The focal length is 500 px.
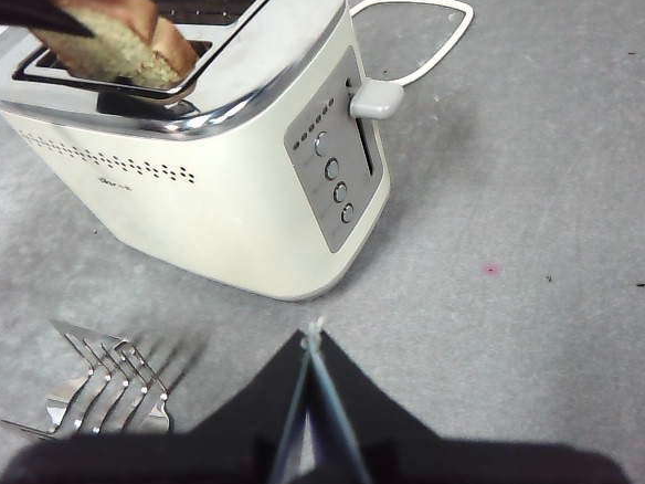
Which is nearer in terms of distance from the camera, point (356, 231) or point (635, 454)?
point (635, 454)

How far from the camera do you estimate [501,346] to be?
1.032ft

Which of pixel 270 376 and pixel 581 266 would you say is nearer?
pixel 270 376

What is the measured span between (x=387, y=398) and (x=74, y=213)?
50.9cm

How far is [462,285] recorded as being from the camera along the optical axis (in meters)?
0.35

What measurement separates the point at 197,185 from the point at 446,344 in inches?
7.35

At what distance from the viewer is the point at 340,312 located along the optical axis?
0.36 metres

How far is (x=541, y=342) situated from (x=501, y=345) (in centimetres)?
2.3

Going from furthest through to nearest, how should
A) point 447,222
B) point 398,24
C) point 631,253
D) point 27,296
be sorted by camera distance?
point 398,24 → point 27,296 → point 447,222 → point 631,253

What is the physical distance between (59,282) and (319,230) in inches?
11.30

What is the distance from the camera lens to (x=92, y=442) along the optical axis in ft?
0.18

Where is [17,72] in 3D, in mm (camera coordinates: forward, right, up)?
(334, -205, 114)

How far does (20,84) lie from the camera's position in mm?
320

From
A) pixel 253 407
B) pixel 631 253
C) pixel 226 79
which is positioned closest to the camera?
pixel 253 407

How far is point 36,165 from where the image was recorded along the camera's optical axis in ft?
1.97

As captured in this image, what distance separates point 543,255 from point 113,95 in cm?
29.0

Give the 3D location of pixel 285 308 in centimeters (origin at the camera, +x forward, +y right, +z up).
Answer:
(37.7, -2.8, -5.1)

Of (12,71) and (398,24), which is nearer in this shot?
(12,71)

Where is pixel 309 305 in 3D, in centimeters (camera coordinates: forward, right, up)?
(37.3, -1.0, -4.8)

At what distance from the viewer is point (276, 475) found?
7.8 cm

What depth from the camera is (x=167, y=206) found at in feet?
1.02

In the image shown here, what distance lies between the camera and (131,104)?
0.26 metres

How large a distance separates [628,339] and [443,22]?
0.40 m
